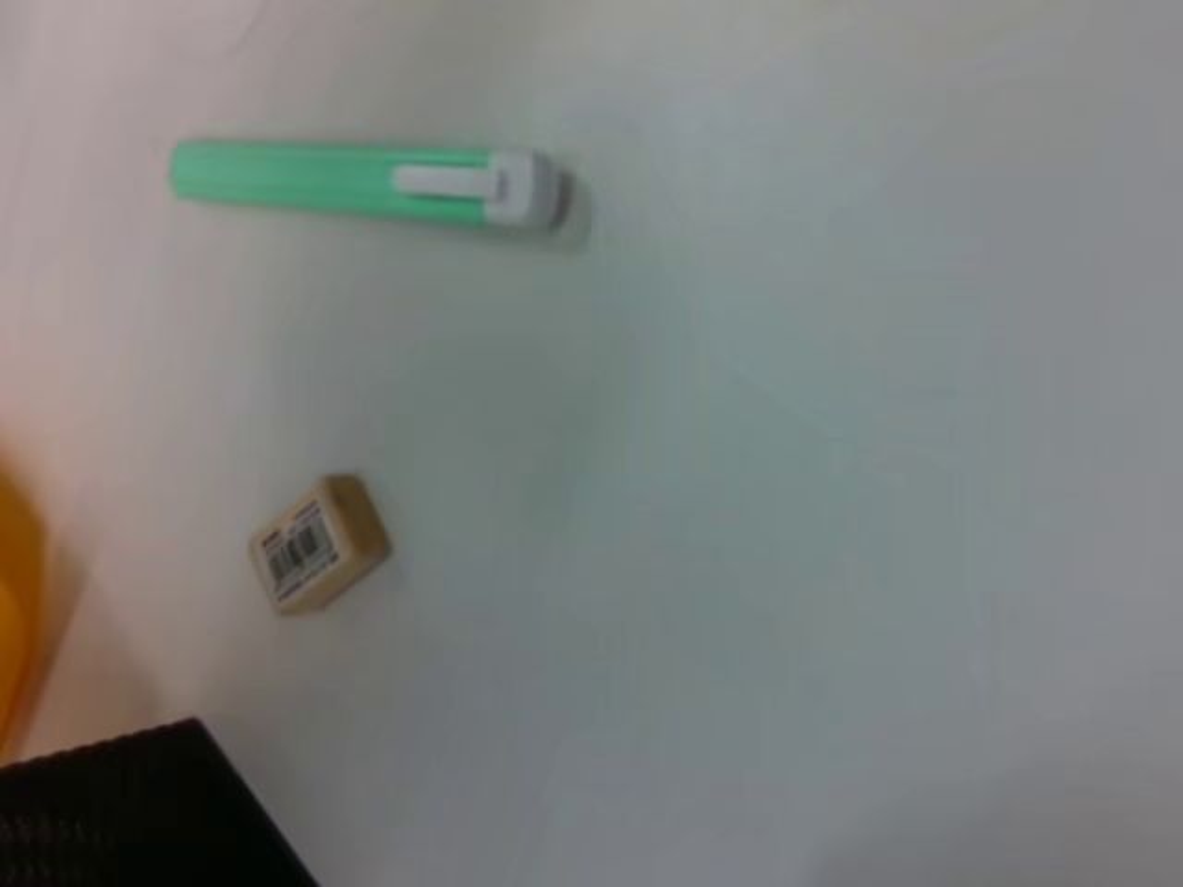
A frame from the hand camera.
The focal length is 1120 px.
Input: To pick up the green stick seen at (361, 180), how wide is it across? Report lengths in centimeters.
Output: 1.4cm
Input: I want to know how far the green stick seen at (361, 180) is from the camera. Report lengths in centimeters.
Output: 25.2cm
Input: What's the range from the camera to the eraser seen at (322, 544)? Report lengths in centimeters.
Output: 26.1cm
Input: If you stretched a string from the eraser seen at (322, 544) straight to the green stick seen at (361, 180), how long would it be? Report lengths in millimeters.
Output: 83mm
